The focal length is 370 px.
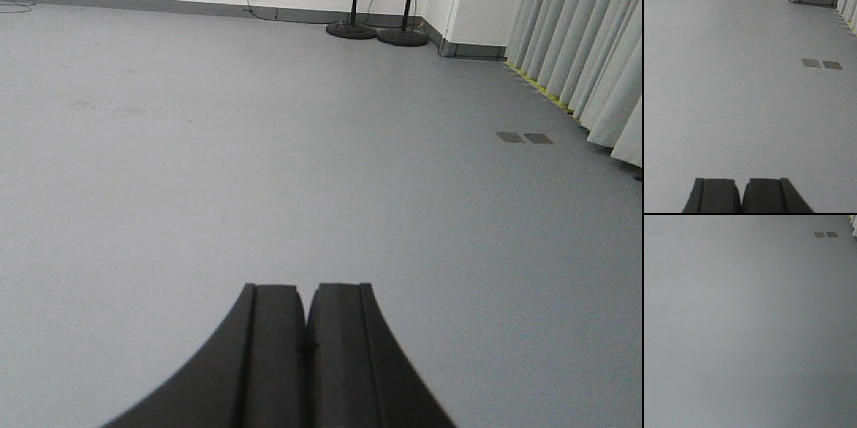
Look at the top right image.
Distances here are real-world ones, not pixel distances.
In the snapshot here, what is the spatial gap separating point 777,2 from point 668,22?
1154 millimetres

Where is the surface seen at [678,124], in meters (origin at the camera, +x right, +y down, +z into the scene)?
(-0.312, 0.077, 1.609)

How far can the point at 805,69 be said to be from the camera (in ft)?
7.378

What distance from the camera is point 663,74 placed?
1.963m

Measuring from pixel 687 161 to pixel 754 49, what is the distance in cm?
116.9

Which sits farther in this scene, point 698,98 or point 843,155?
point 698,98

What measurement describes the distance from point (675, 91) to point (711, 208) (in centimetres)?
175.7

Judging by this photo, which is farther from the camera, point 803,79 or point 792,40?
point 792,40

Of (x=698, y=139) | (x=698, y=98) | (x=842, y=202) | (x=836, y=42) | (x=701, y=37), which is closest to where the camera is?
(x=842, y=202)

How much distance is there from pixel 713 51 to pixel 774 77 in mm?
445

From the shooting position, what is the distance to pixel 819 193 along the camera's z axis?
4.498ft

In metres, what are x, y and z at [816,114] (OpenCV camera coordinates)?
(0.322, 0.039, 1.832)

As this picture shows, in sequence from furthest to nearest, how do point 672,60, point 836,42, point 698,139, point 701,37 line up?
point 836,42 > point 701,37 > point 672,60 > point 698,139

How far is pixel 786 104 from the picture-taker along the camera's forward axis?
1.869 m

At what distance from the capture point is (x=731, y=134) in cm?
159.9

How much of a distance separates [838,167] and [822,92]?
60.8cm

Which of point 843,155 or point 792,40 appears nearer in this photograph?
point 843,155

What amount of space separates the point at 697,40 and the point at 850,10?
51.17 inches

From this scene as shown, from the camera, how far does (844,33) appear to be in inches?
112.86

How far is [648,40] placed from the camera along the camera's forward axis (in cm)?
230.4

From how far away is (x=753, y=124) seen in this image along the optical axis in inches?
66.13

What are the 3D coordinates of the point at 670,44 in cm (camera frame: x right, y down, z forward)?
(-49.5, -38.5, 229.3)

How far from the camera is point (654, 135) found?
1.523 m
